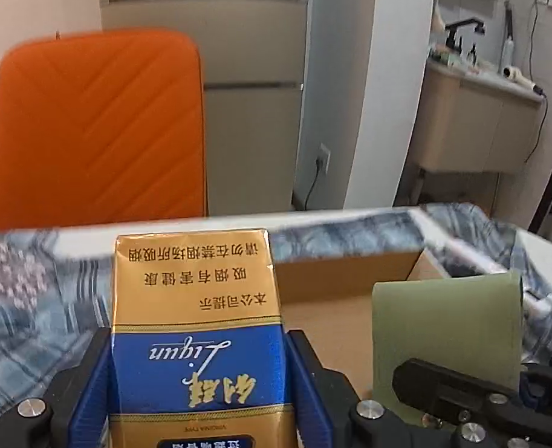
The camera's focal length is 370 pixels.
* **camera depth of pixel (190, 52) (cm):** 44.3
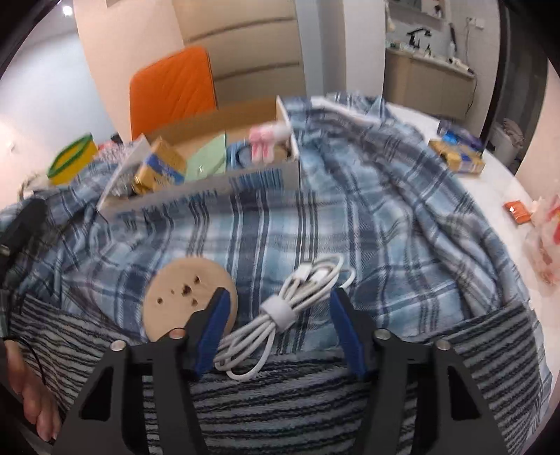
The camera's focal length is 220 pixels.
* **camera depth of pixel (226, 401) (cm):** 8.5
